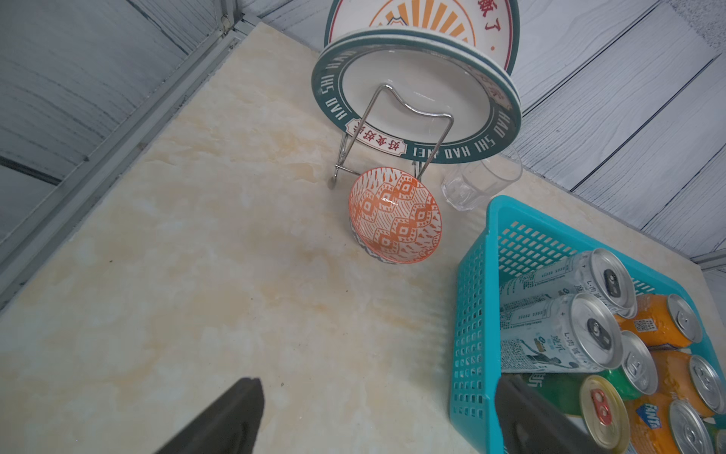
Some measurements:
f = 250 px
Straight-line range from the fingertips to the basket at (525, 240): 30.1 centimetres.
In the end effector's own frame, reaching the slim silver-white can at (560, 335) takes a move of 14.7 centimetres to the right, 6.2 centimetres down and 8.3 centimetres forward.
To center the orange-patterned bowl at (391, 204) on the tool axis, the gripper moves 2.7 centimetres to the right and 2.4 centimetres down.
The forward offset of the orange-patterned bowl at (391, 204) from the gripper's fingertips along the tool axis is 25.7 centimetres.
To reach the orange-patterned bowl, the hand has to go right.
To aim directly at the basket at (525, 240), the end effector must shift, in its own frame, down.
